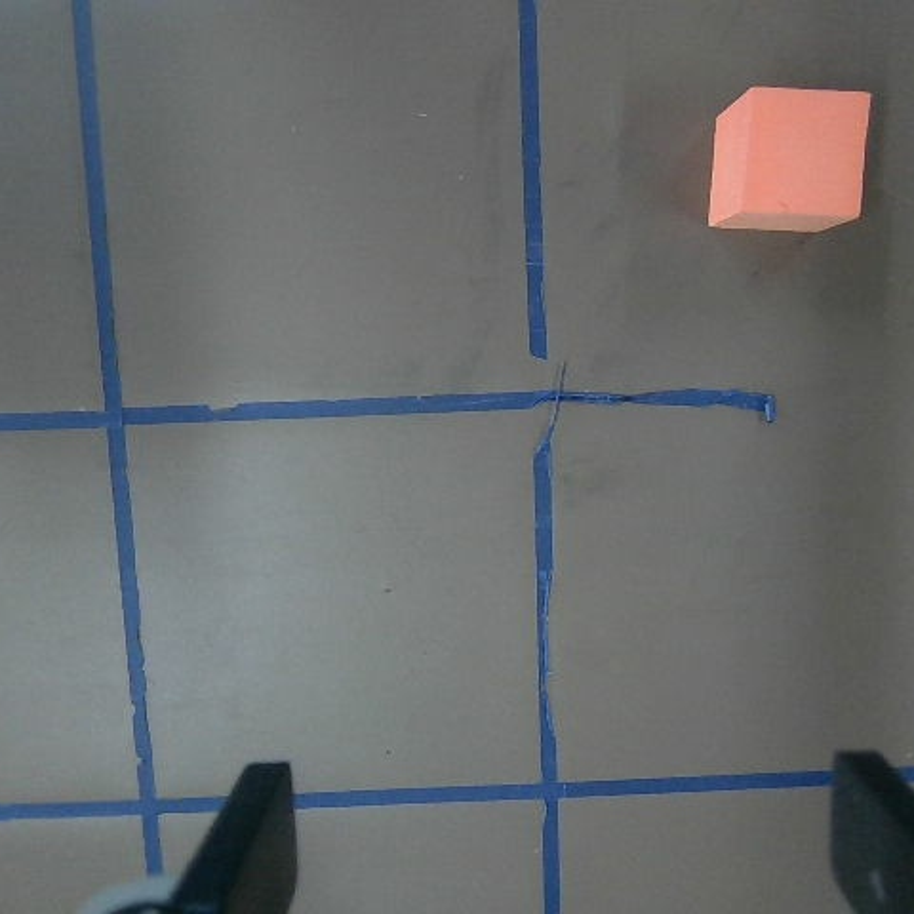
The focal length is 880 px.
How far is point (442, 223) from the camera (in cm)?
49.4
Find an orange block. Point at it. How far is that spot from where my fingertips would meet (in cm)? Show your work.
Where the fingertips would meet: at (557, 778), depth ≈ 16.0 cm
Orange block: at (793, 160), depth ≈ 43.2 cm
Forward = object depth − fingertip depth = 43.2 − 16.0 = 27.2 cm
Right of the fingertips ≈ 13.6 cm
Down from the fingertips ≈ -20.4 cm
Total distance = √(forward² + right² + down²) = √(27.2² + 13.6² + (-20.4)²) = 36.6 cm
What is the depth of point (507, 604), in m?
0.524
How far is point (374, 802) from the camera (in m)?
0.540
